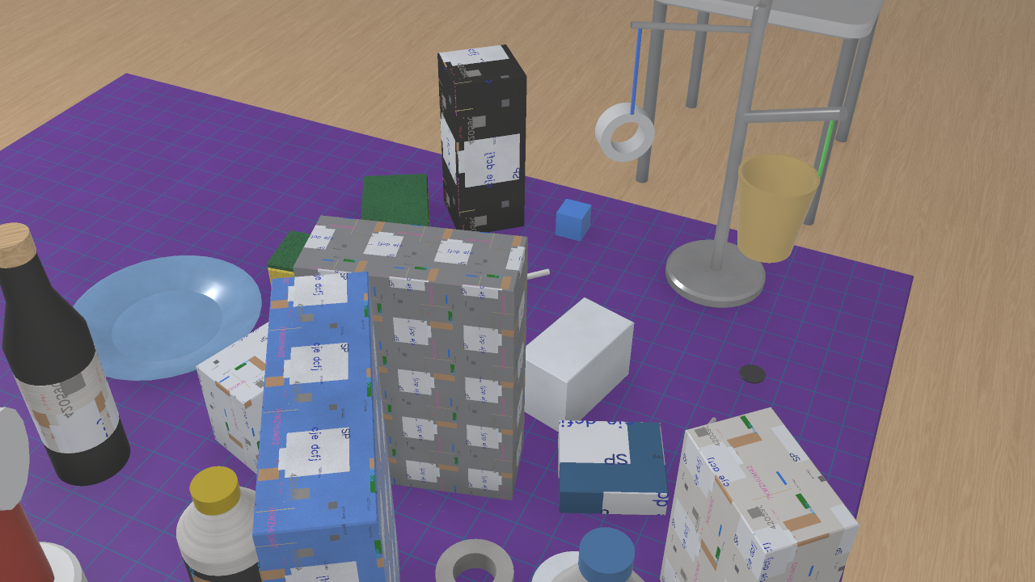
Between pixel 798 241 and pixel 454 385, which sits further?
pixel 798 241

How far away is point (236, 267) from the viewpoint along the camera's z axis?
100.8 cm

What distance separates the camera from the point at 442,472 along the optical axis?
0.80 meters

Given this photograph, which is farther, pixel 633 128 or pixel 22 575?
pixel 633 128

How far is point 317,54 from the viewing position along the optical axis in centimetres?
276.3

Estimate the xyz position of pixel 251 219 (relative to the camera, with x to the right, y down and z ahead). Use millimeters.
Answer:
(-293, -79, 1103)

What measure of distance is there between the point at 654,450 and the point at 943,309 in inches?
53.16

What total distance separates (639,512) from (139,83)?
92.8 centimetres

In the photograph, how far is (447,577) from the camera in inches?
28.73

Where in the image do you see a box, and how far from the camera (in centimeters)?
(754, 508), 59.8 centimeters

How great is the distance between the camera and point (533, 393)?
86.0cm

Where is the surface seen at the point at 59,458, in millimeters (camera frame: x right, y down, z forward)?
(-364, 133, 796)

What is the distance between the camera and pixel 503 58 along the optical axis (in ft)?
3.31

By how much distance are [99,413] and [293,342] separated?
32.3 centimetres

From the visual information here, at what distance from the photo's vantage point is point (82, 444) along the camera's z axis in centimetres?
78.7

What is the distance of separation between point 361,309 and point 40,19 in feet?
9.19

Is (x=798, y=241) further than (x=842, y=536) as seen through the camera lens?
Yes

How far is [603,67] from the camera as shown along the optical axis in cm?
272.2
